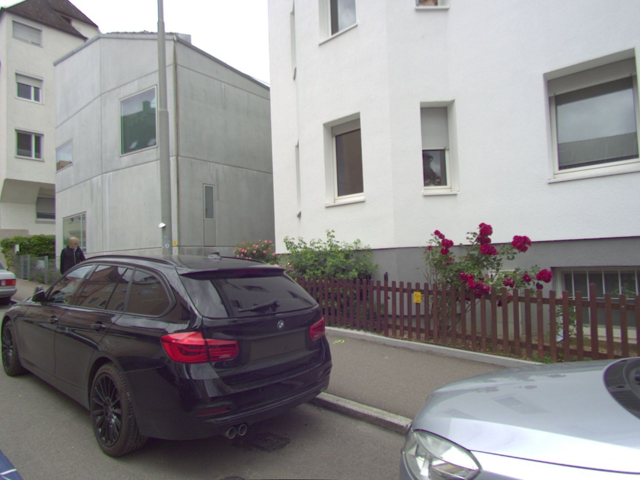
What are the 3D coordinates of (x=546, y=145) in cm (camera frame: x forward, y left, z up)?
(615, -333, 135)

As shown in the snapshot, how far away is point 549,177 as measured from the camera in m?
6.12

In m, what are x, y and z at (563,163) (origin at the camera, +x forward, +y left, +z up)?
(6.40, -3.71, 1.15)

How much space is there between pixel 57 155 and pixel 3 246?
5.07m

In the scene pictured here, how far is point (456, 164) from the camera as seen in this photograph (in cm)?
712

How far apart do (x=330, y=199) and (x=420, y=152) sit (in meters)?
1.90

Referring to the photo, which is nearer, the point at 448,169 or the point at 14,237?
the point at 448,169

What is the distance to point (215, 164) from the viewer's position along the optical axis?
13971 mm

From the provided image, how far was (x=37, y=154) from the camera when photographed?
71.1ft

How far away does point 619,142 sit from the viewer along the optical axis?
6251mm

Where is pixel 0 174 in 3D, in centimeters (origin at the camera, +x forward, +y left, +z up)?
(2128, 1800, 358)

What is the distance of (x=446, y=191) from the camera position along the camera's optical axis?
286 inches

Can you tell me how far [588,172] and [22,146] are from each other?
30494mm

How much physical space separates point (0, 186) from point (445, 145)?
2450 cm

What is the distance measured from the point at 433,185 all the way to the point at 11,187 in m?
23.8

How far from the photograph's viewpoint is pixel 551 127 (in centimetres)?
620

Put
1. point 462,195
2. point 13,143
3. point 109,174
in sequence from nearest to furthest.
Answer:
point 462,195 → point 109,174 → point 13,143

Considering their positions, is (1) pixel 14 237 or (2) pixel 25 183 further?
(2) pixel 25 183

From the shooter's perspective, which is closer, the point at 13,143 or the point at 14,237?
the point at 14,237

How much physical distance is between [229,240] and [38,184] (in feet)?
50.3

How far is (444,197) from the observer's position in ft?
22.7

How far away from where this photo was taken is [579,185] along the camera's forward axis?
19.4 ft

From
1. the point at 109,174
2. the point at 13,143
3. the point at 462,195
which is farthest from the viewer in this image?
the point at 13,143
